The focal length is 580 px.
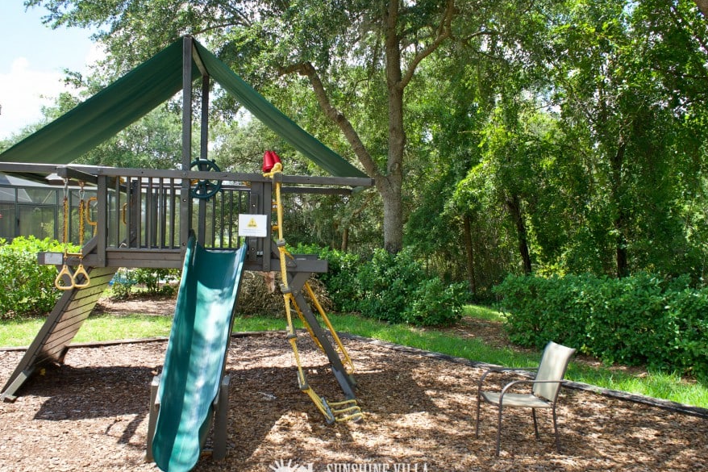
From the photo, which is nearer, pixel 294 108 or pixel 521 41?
pixel 521 41

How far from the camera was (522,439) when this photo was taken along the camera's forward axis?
172 inches

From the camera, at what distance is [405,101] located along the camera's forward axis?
14509 mm

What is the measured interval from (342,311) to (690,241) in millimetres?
6396

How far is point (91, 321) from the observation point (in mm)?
9187

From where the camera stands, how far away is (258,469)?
145 inches

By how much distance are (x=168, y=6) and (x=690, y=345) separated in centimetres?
963

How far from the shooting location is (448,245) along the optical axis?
15633 mm

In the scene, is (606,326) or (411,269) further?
(411,269)

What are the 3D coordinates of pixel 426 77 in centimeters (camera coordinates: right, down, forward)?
(177, -391, 1427)

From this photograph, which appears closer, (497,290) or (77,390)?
(77,390)

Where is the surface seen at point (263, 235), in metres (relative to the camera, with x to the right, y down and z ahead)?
(-0.82, -0.01, 5.18)

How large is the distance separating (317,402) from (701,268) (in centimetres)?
881

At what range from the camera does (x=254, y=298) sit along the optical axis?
10169 mm

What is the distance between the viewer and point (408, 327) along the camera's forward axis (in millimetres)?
9392

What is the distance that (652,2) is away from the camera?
339 inches

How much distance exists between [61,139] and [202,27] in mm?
6462

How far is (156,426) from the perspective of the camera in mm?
3547

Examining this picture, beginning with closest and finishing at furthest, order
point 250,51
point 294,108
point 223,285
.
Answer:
point 223,285 → point 250,51 → point 294,108

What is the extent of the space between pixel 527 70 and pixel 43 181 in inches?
337

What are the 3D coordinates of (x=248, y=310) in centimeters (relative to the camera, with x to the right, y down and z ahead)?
(-187, 132, 1020)

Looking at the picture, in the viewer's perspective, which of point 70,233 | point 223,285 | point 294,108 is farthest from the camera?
point 70,233

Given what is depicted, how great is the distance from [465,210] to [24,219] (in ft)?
43.4
